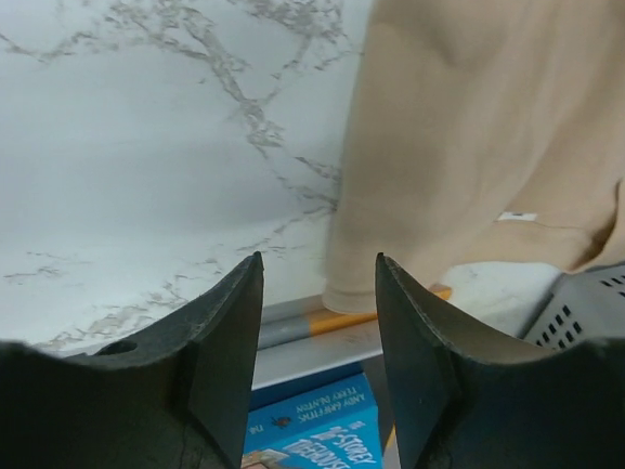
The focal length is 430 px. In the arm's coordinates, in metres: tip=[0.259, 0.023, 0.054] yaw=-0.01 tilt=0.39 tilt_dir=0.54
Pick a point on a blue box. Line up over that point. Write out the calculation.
Blue box: at (324, 428)
Spot straight below the gripper: (283, 196)
Offset right in the picture ≈ 0.005 m
Offset up in the picture ≈ -0.143 m
Picture right, in the arm's axes = (cos(yaw), sin(yaw)) = (cos(-0.01), sin(-0.01)) = (1.000, -0.010)
Picture up, in the arm's axes = (-sin(yaw), cos(yaw)) = (0.010, 1.000)
Move = offset right × picture right + offset up × picture up = 0.005 × (1.000, -0.010) + (-0.143) × (0.010, 1.000) = (0.004, -0.143) m
New position = tip + move = (0.259, 0.023) + (0.004, -0.143) = (0.263, -0.120) m
Length of the move = √(0.004² + (-0.143)²) = 0.143 m
Lined up to begin with (within 0.02 m)? 0.143 ≥ 0.02, so no
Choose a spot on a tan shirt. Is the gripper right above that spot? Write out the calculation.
Tan shirt: at (515, 90)
Spot straight below the gripper: (283, 196)
Offset right in the picture ≈ 0.099 m
Offset up in the picture ≈ 0.039 m
Picture right, in the arm's axes = (cos(yaw), sin(yaw)) = (cos(-0.01), sin(-0.01)) = (1.000, -0.010)
Picture up, in the arm's axes = (-sin(yaw), cos(yaw)) = (0.010, 1.000)
Move = offset right × picture right + offset up × picture up = 0.099 × (1.000, -0.010) + 0.039 × (0.010, 1.000) = (0.099, 0.038) m
New position = tip + move = (0.259, 0.023) + (0.099, 0.038) = (0.358, 0.061) m
Length of the move = √(0.099² + 0.038²) = 0.106 m
Lined up (within 0.02 m)? 0.106 ≥ 0.02, so no
